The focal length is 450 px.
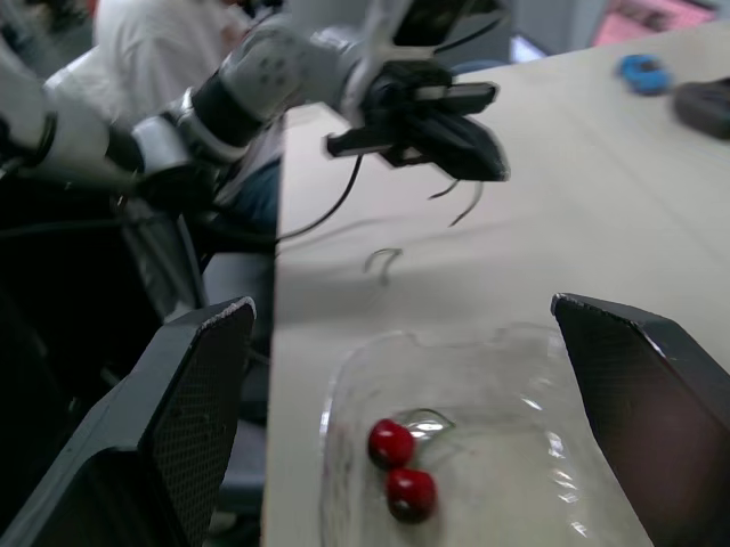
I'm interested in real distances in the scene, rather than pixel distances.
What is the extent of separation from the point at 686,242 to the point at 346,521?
1.195ft

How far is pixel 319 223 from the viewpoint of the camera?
1.677 feet

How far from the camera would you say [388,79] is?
0.861 feet

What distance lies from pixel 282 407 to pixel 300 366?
0.125ft

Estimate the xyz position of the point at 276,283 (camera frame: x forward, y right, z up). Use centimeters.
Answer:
(45.5, -9.1, -1.0)

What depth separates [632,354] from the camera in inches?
2.91

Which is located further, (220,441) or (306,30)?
(306,30)

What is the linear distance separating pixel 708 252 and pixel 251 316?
424 mm

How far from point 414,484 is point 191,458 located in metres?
0.227

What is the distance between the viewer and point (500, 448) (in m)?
0.295

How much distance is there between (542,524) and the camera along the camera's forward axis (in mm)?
259

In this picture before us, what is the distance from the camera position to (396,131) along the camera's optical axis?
28.1cm

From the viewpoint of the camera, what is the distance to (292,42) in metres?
0.311

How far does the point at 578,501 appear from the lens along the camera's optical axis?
263 mm

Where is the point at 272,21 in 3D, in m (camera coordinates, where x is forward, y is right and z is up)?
(0.315, -0.067, 0.178)

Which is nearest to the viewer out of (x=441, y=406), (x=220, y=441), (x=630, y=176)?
(x=220, y=441)

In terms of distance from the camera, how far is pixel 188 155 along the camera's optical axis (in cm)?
37.1

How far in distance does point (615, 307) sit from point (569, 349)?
1.7 centimetres

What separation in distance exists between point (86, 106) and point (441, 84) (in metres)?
0.258

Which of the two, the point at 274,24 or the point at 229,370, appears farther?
the point at 274,24

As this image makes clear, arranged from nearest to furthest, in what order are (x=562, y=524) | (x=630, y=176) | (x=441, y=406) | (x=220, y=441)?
(x=220, y=441)
(x=562, y=524)
(x=441, y=406)
(x=630, y=176)

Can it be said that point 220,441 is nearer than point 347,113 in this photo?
Yes

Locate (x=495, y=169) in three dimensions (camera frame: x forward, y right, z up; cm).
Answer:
(26.0, 7.5, 6.1)
